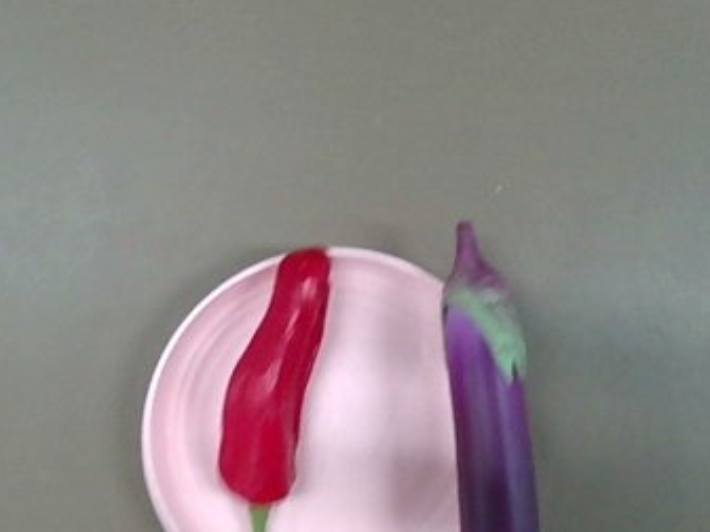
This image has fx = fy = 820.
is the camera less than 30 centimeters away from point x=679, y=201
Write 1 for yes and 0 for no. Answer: 0
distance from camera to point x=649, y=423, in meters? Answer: About 0.473 meters.
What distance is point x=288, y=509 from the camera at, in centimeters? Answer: About 44.2 centimeters.
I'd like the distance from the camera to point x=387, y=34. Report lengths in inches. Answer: Its depth is about 18.1 inches.
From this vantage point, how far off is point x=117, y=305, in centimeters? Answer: Close to 43.9 centimeters.
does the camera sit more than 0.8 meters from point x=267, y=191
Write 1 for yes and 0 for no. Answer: 0
